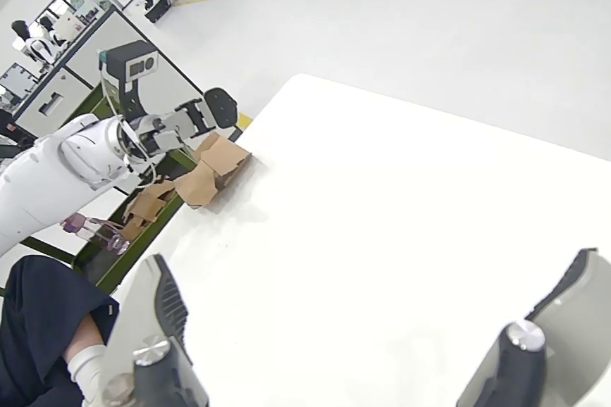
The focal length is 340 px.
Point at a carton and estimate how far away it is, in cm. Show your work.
Location: (218, 159)
Endpoints: (184, 202), (231, 142)
Span in the image = √((231 - 184)² + (202 - 142)²) = 76 px
Actual span ≈ 14.0 cm
Distance from the camera = focal length · actual span / span in the image = 340 · 14.0 / 76 = 62.6 cm
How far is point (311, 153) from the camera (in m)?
0.559
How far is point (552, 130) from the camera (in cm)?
105.6
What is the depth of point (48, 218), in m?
0.525
